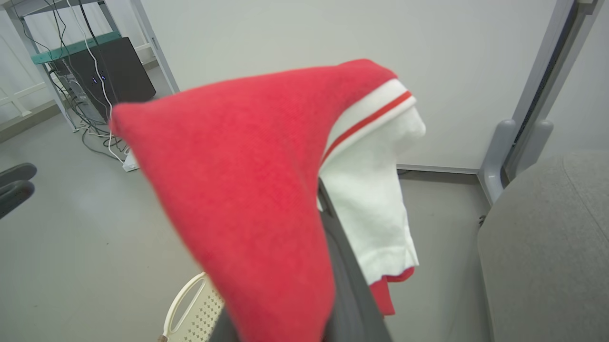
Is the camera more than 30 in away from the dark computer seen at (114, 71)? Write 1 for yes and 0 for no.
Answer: 1
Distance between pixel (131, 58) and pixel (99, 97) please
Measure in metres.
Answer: roughly 0.452 m
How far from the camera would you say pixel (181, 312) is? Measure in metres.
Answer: roughly 0.539 m
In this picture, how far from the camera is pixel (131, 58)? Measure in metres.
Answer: roughly 1.749 m
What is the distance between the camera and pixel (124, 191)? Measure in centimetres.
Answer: roughly 95.2 cm
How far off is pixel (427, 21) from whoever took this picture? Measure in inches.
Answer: roughly 18.6 in
